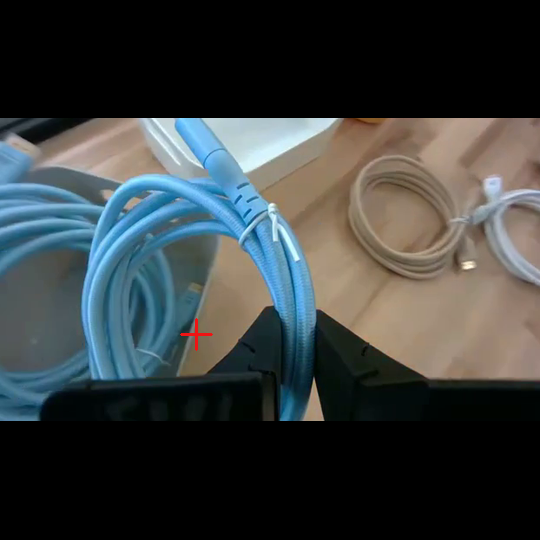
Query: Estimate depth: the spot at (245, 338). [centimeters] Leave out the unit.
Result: 7.9
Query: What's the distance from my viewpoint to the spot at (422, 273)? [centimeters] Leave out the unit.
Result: 31.0
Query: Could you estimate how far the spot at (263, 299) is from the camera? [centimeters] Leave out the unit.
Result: 26.9
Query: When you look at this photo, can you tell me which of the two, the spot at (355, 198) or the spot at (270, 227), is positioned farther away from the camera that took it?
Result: spot at (355, 198)
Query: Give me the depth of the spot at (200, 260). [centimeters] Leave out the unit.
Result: 24.8
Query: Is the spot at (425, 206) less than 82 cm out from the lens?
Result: yes
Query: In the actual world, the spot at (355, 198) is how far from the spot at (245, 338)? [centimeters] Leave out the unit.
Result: 26.3
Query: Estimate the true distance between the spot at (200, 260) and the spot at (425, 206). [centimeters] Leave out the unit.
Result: 28.2
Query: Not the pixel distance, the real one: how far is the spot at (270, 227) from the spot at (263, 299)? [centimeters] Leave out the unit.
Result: 18.0
